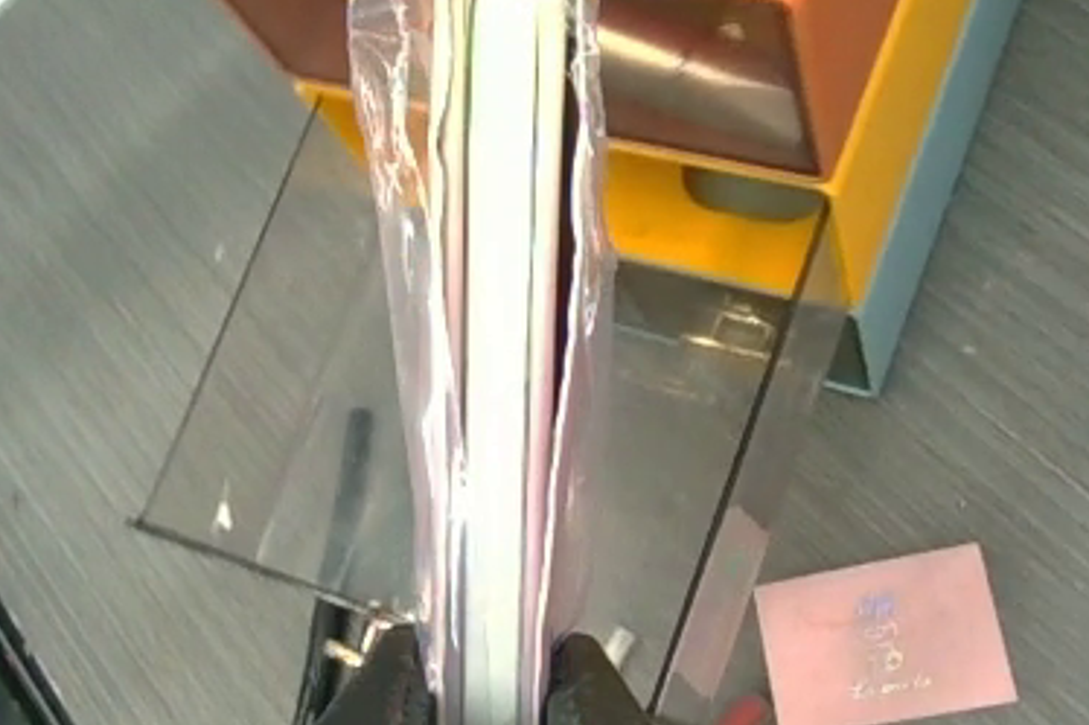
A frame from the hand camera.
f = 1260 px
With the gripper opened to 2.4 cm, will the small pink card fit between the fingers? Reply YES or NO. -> NO.
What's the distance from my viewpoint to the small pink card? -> 40.0 cm.
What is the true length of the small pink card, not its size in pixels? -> 7.2 cm.
